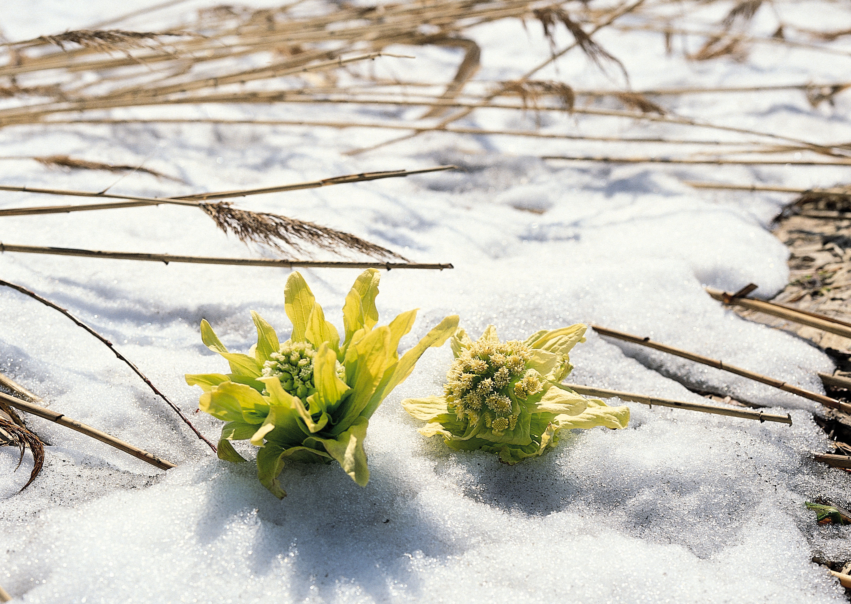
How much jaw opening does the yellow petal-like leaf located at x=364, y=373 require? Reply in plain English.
The span of the yellow petal-like leaf located at x=364, y=373 from edge to edge is 15mm.
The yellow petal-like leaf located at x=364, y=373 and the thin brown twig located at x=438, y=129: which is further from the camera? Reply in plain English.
From the camera's viewpoint, the farther of the yellow petal-like leaf located at x=364, y=373 and the thin brown twig located at x=438, y=129 is the thin brown twig.
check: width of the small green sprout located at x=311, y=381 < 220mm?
yes
